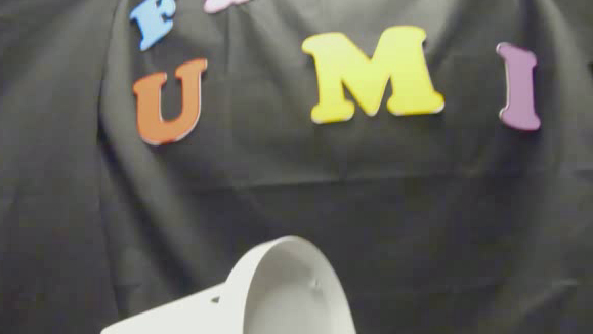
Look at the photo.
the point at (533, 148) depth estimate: 787 mm
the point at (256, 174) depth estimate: 1027 mm
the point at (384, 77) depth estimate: 914 mm
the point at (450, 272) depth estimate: 887 mm
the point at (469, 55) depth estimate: 843 mm
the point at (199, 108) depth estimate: 1064 mm
